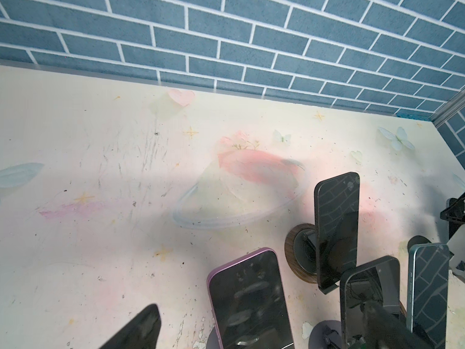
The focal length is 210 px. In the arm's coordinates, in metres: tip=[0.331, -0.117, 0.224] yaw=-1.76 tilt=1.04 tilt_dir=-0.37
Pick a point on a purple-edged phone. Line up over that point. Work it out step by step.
Purple-edged phone: pixel (244, 284)
Going straight down, the gripper lands at: (224, 320)
Offset right in the picture: about 0.015 m
Offset up in the picture: about 0.025 m
Picture right, in the arm's axes = (cos(yaw), sin(yaw)) = (cos(-1.76), sin(-1.76)) = (-0.188, -0.982)
Picture up, in the arm's axes = (-sin(yaw), cos(yaw)) = (0.982, -0.188)
Move = offset right * picture right + offset up * picture up = 0.015 * (-0.188, -0.982) + 0.025 * (0.982, -0.188) = (0.022, -0.019) m
Target = tip + move = (0.331, -0.117) + (0.022, -0.019) = (0.353, -0.136) m
Length of the move = sqrt(0.022^2 + (-0.019)^2) = 0.029 m
Lined up already (within 0.02 m)? 0.029 >= 0.02, so no
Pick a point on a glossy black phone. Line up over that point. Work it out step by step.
Glossy black phone: pixel (428, 256)
Going straight down, the gripper lands at: (224, 320)
Offset right in the picture: about 0.255 m
Offset up in the picture: about 0.064 m
Picture right, in the arm's axes = (cos(yaw), sin(yaw)) = (cos(-1.76), sin(-1.76)) = (-0.188, -0.982)
Picture up, in the arm's axes = (-sin(yaw), cos(yaw)) = (0.982, -0.188)
Move = offset right * picture right + offset up * picture up = 0.255 * (-0.188, -0.982) + 0.064 * (0.982, -0.188) = (0.015, -0.262) m
Target = tip + move = (0.331, -0.117) + (0.015, -0.262) = (0.346, -0.379) m
Length of the move = sqrt(0.015^2 + (-0.262)^2) = 0.262 m
Lined up already (within 0.02 m)? 0.262 >= 0.02, so no
